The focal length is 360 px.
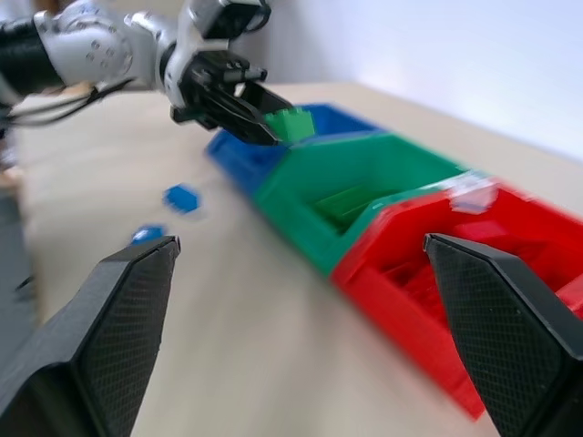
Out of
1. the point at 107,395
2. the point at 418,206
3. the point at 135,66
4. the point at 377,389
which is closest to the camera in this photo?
the point at 107,395

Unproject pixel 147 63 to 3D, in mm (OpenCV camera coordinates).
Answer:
(-129, -142, 331)

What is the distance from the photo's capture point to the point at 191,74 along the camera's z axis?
0.975 ft

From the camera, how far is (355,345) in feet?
0.79

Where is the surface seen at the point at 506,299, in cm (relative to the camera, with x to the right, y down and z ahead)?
(4.2, 1.6, 6.7)

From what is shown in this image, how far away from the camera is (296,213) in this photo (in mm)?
306

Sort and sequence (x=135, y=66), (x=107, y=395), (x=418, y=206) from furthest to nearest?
(x=135, y=66)
(x=418, y=206)
(x=107, y=395)

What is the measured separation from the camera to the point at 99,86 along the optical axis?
0.36 metres

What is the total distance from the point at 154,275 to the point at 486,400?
77 mm

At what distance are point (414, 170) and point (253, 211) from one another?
0.569 feet

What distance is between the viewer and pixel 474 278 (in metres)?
0.08

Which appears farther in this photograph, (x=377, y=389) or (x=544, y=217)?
(x=544, y=217)

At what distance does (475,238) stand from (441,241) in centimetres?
18.2

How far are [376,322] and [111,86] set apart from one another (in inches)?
12.75

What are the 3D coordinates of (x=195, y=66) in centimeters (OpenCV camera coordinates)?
(-7.5, -12.5, 29.7)

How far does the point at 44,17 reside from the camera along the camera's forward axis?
0.29 meters

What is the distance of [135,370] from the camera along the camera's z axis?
0.233 ft

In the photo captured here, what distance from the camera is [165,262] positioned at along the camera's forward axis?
0.289ft

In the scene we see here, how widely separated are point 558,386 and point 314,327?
20.3cm

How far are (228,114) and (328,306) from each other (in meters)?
0.17

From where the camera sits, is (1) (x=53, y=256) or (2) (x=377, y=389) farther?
(1) (x=53, y=256)

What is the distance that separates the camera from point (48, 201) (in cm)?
35.8

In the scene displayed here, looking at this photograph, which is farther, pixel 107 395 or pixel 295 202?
pixel 295 202
